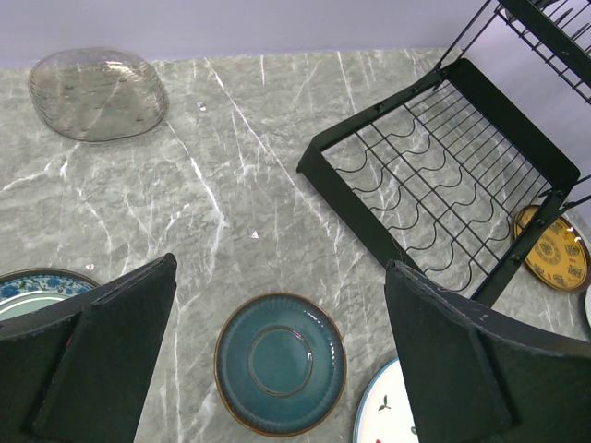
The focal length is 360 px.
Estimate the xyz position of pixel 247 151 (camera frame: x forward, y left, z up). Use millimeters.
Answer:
(485, 62, 97)

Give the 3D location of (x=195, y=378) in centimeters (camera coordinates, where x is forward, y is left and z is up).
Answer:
(35.1, 9.6, -15.1)

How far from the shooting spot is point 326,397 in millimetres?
373

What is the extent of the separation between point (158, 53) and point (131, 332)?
496 millimetres

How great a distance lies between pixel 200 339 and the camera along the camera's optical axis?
367mm

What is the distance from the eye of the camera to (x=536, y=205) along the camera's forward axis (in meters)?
0.612

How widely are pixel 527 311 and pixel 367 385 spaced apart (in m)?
0.288

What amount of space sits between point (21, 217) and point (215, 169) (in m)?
0.211

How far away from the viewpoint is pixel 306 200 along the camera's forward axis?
1.577 feet

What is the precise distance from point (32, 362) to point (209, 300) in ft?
1.066

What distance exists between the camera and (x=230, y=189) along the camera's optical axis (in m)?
0.452

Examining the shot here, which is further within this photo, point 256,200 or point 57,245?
point 256,200

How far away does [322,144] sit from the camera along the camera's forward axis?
44.7 cm

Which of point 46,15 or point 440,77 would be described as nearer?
point 46,15

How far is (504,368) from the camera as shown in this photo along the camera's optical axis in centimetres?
6.5

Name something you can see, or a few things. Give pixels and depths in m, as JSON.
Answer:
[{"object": "tabletop", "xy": [185, 203], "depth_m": 0.426}]

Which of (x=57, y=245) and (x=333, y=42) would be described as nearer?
(x=57, y=245)

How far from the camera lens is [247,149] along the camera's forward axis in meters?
0.487
